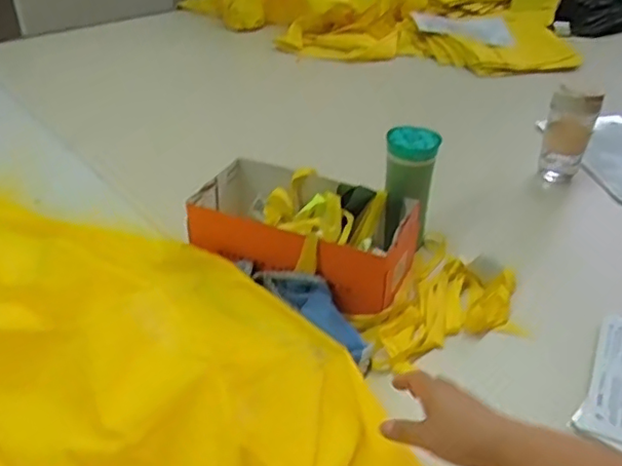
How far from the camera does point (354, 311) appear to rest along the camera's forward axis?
0.831m

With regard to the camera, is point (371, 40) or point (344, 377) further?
point (371, 40)

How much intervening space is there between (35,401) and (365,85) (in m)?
1.340

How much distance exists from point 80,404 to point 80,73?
1.477 metres

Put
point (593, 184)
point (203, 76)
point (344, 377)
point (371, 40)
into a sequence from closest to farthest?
point (344, 377), point (593, 184), point (371, 40), point (203, 76)

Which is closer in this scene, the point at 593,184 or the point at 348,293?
the point at 348,293

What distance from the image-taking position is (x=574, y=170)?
117.1cm

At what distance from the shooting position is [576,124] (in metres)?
1.085

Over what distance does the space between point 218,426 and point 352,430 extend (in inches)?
6.72

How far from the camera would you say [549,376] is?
2.571 feet

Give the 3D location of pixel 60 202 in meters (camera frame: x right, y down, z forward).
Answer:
(-0.453, -0.055, 1.101)

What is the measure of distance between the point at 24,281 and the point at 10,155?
0.481 metres

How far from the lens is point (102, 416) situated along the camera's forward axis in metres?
0.549

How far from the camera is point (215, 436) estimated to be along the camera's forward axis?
53.7 cm

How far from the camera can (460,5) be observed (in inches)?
74.55

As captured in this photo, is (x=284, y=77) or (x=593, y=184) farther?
(x=284, y=77)

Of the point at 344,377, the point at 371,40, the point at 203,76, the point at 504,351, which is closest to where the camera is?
the point at 344,377

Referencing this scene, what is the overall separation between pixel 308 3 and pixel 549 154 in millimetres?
874

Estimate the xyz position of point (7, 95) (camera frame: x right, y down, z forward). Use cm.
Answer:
(-70.5, -31.9, 141.7)

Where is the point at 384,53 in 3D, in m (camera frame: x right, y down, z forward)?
(0.201, -0.491, 1.669)

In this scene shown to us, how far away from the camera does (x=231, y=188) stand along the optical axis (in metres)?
1.006

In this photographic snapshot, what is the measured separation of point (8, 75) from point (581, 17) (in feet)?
5.375

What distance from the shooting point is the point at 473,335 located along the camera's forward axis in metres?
0.819
